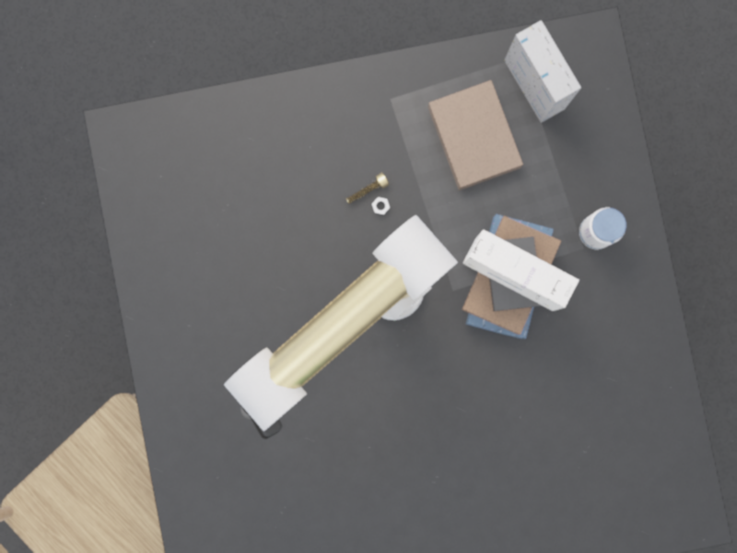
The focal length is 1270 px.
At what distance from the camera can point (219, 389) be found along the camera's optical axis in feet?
8.718

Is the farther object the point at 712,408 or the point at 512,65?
the point at 712,408

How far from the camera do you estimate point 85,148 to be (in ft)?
11.559

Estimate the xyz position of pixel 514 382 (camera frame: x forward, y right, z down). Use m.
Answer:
(2.659, 0.306, 0.223)

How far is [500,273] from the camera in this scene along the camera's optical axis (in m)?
2.383

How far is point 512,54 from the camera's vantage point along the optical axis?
2606mm

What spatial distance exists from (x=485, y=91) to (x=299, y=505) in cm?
94.4

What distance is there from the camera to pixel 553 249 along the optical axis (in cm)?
257.7

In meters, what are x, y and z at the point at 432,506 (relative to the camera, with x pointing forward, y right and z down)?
(2.641, 0.133, 0.478)

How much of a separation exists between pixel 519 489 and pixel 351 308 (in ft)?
2.461

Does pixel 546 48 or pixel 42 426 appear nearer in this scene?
pixel 546 48

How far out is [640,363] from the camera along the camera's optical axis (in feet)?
8.733

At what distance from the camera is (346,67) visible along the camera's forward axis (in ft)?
8.869

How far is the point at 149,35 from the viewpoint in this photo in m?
3.545

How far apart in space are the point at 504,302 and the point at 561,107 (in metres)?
0.432

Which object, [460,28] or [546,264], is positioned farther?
[460,28]

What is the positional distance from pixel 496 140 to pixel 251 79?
0.534 metres
